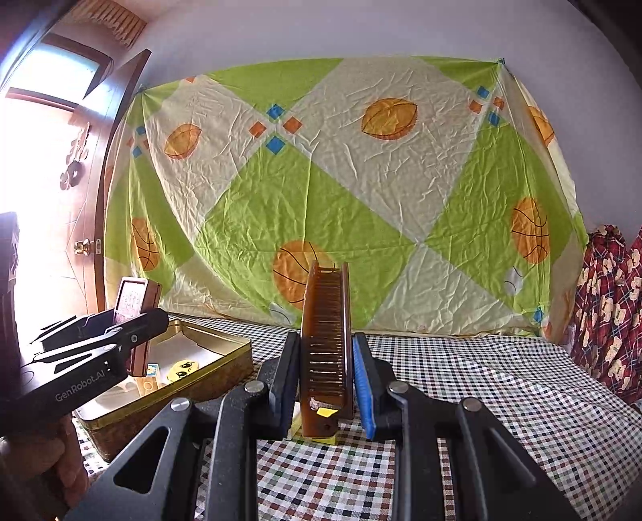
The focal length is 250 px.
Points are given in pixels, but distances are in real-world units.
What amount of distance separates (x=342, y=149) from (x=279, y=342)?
1.423 ft

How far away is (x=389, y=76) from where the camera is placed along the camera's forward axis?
1.487ft

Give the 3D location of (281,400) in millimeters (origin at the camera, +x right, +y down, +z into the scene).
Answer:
(-14, 41, 73)

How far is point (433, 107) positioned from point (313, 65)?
1.081 feet

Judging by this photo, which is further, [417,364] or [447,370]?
[417,364]

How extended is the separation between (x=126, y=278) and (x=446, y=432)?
8.80 inches

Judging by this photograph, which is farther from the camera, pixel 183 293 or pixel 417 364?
pixel 183 293

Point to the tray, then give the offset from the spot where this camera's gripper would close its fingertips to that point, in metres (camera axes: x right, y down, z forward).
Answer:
(224, 370), offset (-0.132, 0.089, 0.162)

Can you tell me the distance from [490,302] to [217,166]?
72.7 cm

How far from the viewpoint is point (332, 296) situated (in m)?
0.131

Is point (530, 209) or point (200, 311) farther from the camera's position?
point (200, 311)

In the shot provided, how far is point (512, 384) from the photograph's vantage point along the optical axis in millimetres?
274

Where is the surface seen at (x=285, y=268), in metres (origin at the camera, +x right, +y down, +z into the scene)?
(-0.083, -0.017, 0.532)

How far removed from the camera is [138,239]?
58.5 centimetres

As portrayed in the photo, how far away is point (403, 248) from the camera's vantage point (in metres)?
0.490

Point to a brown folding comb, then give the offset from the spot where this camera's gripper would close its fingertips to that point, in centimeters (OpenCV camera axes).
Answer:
[326,341], offset (0.0, -0.6, -1.5)

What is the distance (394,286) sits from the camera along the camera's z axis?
50.1cm

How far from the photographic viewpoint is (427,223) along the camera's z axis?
0.477 m

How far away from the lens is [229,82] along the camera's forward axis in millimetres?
509

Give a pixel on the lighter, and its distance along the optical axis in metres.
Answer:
(134,304), 0.141 metres
